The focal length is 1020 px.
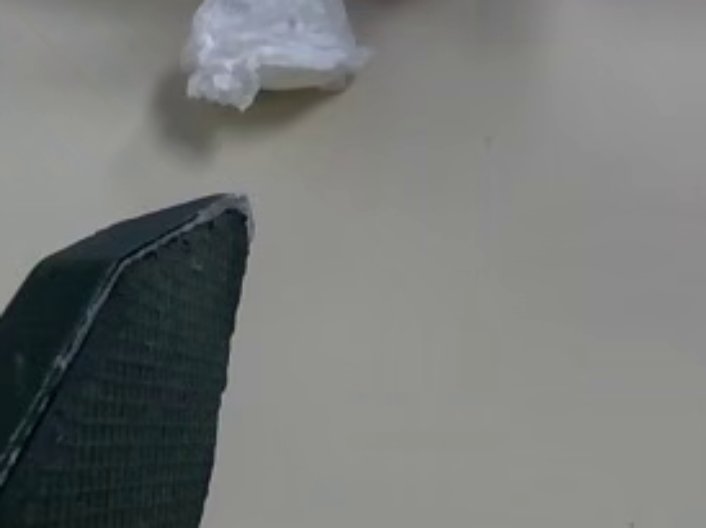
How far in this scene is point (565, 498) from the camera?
0.196 meters

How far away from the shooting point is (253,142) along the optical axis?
0.268 metres

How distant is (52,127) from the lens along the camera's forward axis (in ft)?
0.925

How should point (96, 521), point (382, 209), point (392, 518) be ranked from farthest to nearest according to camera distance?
point (382, 209), point (392, 518), point (96, 521)

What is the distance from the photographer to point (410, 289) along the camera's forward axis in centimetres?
23.1

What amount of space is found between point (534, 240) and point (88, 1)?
0.539ft

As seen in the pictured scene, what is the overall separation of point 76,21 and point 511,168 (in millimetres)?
143

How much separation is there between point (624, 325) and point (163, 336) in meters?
0.149

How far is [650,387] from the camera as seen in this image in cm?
20.6

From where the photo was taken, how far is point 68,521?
70mm

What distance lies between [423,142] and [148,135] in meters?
0.072

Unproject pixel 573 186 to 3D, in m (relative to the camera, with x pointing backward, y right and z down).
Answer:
(-0.243, 0.053, -0.018)

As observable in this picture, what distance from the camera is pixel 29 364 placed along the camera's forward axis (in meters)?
0.072

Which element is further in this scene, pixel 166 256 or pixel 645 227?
pixel 645 227

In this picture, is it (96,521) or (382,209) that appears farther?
(382,209)

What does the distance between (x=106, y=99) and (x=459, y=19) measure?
3.92 inches

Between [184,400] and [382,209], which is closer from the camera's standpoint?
[184,400]

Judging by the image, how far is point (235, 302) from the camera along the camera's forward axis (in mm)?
105

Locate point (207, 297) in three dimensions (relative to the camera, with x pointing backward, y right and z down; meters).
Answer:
(-0.096, -0.013, 0.003)

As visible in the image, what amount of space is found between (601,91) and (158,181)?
0.116 m

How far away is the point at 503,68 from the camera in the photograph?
0.902 feet

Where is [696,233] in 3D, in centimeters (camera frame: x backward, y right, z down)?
(-22.8, 7.9, -0.7)

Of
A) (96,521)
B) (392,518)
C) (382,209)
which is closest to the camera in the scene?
(96,521)
